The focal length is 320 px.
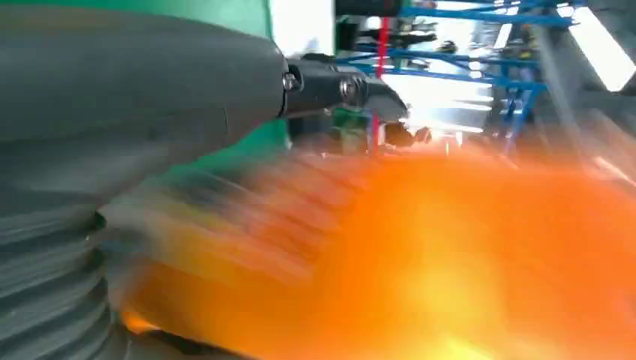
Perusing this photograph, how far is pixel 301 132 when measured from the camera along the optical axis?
0.919 metres
